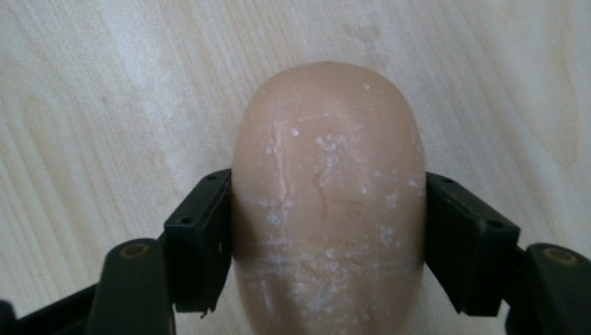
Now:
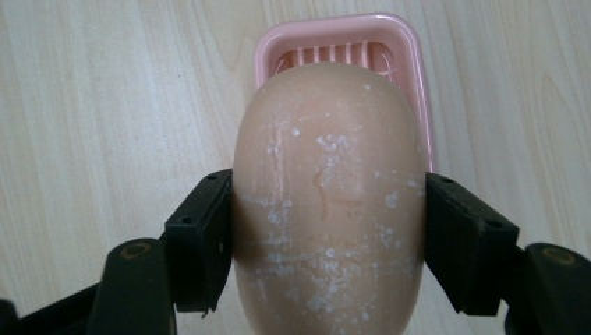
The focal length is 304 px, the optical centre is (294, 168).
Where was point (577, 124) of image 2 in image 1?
out of view
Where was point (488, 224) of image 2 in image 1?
on the gripper
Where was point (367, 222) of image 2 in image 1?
moved
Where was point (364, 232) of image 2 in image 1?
moved
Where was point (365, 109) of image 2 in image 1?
moved
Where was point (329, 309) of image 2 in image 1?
moved
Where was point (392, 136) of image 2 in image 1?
moved
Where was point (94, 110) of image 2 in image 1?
out of view
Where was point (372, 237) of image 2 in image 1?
moved
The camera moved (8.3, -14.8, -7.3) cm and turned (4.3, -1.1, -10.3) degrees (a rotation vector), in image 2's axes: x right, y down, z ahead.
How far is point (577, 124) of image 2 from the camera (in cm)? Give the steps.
Match in image 1: out of view, so can't triangulate
Estimated depth ≈ 17.7 cm
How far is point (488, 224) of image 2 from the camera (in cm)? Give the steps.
Match in image 1: it moves with the camera, so can't triangulate
Estimated depth ≈ 6.6 cm
